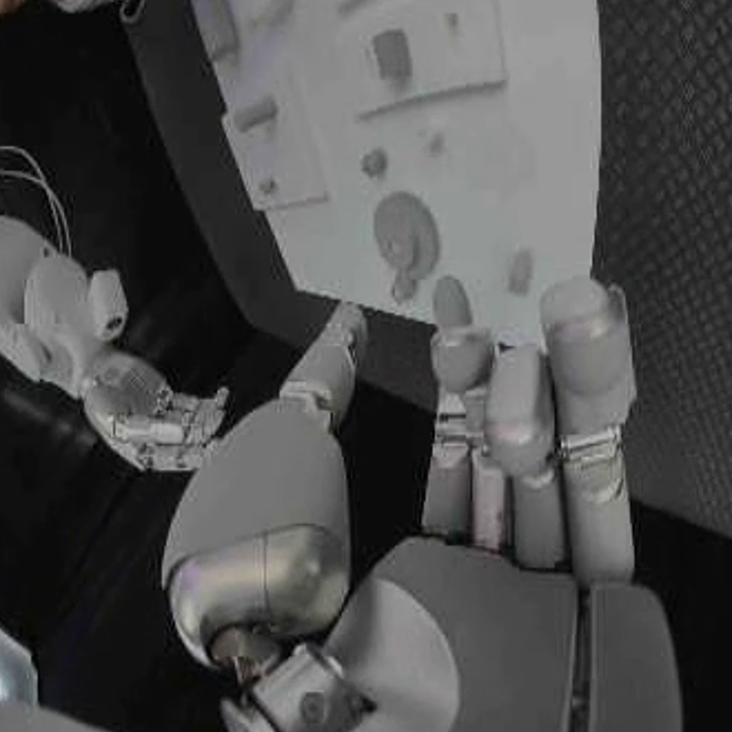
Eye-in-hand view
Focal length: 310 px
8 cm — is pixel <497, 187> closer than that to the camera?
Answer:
No
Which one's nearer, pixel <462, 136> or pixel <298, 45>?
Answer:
Pixel <462, 136>
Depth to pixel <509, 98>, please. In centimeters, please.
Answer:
13.1 cm
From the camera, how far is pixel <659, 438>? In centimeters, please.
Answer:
17.2 cm
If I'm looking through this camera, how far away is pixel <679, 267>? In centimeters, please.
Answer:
10.9 cm
